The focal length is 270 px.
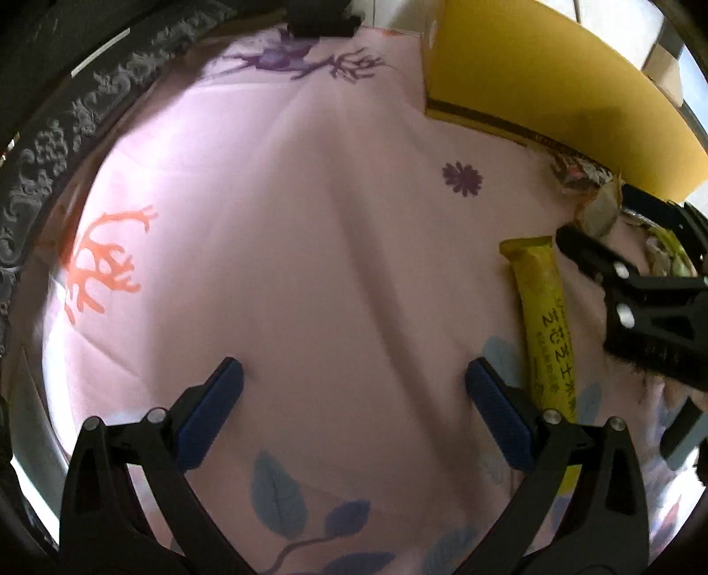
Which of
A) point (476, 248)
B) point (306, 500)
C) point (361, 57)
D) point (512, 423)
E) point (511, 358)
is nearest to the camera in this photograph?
point (512, 423)

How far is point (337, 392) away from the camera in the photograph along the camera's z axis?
0.108 metres

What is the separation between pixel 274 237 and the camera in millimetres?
134

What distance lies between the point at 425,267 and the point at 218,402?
0.355 feet

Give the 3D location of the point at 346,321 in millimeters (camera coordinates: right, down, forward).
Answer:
(-3, 17, 119)

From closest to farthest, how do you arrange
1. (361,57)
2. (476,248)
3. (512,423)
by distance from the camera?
(512,423), (476,248), (361,57)

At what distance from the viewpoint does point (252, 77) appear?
0.661 feet

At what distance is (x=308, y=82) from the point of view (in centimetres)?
19.0

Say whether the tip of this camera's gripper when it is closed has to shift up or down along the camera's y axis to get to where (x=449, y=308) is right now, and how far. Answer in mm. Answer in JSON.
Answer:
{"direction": "up", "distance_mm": 23}

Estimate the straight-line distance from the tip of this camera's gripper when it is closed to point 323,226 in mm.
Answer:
65

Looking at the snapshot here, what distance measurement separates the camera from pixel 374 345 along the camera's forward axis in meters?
0.115

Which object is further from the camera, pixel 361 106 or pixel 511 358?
pixel 361 106

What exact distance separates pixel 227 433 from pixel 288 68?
0.990 feet

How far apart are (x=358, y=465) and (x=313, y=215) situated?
0.122m

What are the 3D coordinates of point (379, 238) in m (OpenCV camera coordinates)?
(0.013, -0.022, 0.133)

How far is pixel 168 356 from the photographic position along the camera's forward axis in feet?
0.364

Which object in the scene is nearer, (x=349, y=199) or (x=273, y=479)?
(x=273, y=479)

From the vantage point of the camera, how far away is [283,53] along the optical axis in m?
0.222

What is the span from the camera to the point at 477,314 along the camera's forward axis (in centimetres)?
12.0

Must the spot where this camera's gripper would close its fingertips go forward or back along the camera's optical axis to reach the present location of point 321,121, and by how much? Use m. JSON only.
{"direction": "forward", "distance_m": 0.037}

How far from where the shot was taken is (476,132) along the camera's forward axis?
0.166 m

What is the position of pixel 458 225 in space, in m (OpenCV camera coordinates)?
(0.056, -0.030, 0.137)

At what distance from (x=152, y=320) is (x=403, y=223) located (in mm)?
145

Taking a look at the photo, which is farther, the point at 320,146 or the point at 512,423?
the point at 320,146

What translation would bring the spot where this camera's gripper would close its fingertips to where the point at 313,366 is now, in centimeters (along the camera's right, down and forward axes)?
(-1.7, 0.1, -1.8)

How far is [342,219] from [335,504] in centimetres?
13.8

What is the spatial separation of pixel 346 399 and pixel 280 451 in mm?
38
